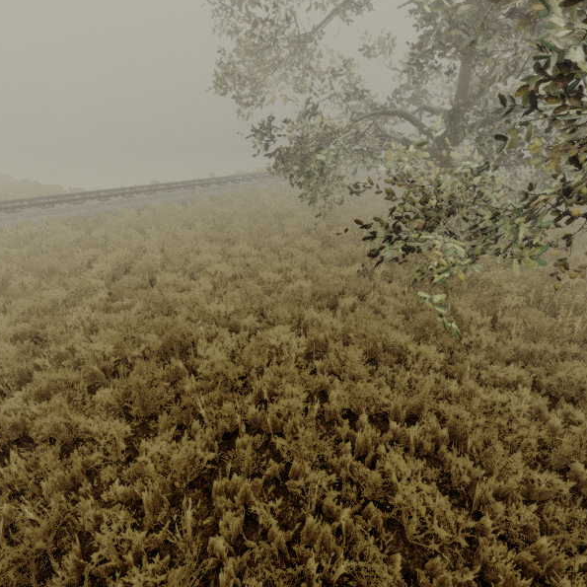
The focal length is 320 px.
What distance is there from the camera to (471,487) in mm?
3665

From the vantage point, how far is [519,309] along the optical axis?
6.68m

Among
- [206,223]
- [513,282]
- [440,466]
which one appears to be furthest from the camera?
[206,223]

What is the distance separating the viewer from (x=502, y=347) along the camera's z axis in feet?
18.6

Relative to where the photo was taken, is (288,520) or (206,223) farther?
(206,223)

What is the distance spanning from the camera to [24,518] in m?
3.23

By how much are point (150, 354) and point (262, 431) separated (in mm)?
2543

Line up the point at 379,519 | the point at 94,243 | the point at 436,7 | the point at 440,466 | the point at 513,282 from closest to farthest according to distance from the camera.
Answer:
the point at 379,519 < the point at 440,466 < the point at 436,7 < the point at 513,282 < the point at 94,243

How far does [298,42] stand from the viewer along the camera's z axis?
30.7 feet

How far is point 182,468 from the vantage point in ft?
11.5

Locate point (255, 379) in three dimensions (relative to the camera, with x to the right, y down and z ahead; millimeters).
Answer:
(-599, 1324, 4843)

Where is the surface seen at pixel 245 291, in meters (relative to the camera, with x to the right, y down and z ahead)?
(-1.13, -0.04, 7.28)

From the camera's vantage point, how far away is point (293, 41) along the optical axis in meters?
9.42

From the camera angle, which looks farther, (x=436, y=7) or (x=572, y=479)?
(x=436, y=7)

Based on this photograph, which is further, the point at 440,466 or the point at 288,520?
the point at 440,466

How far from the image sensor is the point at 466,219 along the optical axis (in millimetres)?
6376

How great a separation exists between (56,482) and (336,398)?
355 cm

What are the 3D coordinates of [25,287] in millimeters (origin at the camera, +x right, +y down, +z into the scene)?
(-6716, -145, 7727)

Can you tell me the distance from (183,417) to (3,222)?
524 inches

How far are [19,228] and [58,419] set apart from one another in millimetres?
11763

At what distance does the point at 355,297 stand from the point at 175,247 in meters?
6.39

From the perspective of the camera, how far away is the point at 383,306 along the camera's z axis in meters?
7.12
